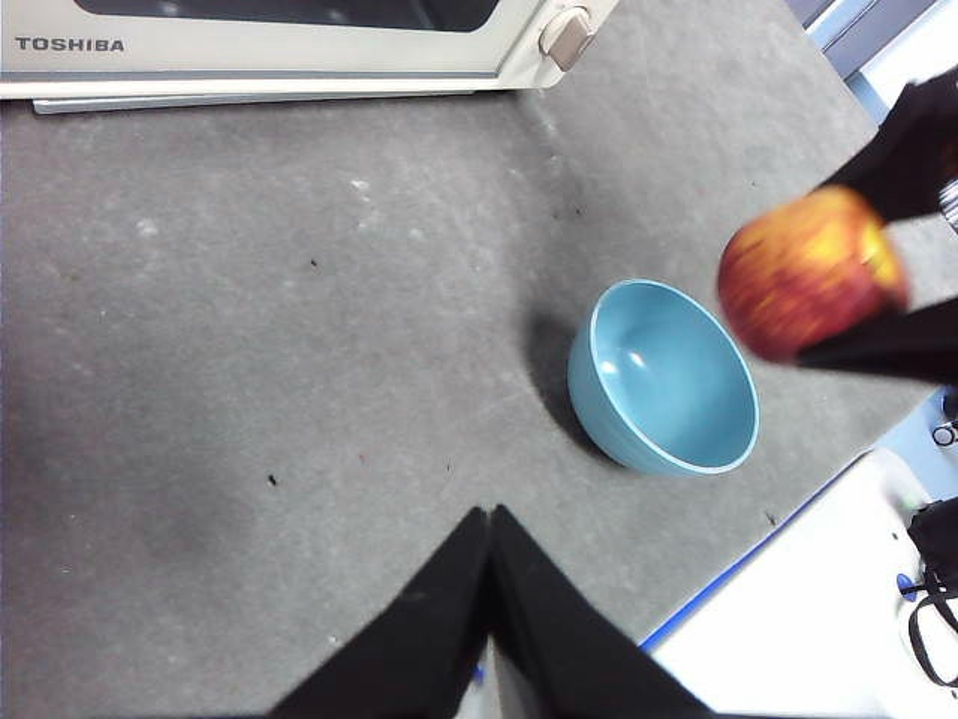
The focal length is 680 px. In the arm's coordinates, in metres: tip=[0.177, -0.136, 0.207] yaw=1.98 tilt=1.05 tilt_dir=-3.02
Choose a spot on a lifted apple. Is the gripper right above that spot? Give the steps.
Lifted apple: at (810, 271)
Going straight down, the gripper lands at: (273, 700)
Offset right in the picture ≈ 0.118 m
Offset up in the picture ≈ 0.108 m
Picture right, in the arm's axes = (cos(yaw), sin(yaw)) = (cos(1.98), sin(1.98)) = (-0.398, 0.917)
Picture up, in the arm's axes = (-sin(yaw), cos(yaw)) = (-0.917, -0.398)
Move = offset right × picture right + offset up × picture up = 0.118 × (-0.398, 0.917) + 0.108 × (-0.917, -0.398) = (-0.146, 0.065) m
Target = tip + move = (0.177, -0.136) + (-0.146, 0.065) = (0.031, -0.071) m
Length of the move = √((-0.146)² + 0.065²) = 0.160 m
Lined up (within 0.02 m)? 0.160 ≥ 0.02, so no
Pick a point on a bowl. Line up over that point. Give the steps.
Bowl: at (663, 376)
Going straight down, the gripper lands at: (273, 700)
Offset right in the picture ≈ 0.213 m
Offset up in the picture ≈ 0.204 m
Picture right, in the arm's axes = (cos(yaw), sin(yaw)) = (cos(1.98), sin(1.98)) = (-0.398, 0.917)
Picture up, in the arm's axes = (-sin(yaw), cos(yaw)) = (-0.917, -0.398)
Move = offset right × picture right + offset up × picture up = 0.213 × (-0.398, 0.917) + 0.204 × (-0.917, -0.398) = (-0.272, 0.114) m
Target = tip + move = (0.177, -0.136) + (-0.272, 0.114) = (-0.095, -0.022) m
Length of the move = √((-0.272)² + 0.114²) = 0.295 m
Lined up to begin with (within 0.02 m)? 0.295 ≥ 0.02, so no
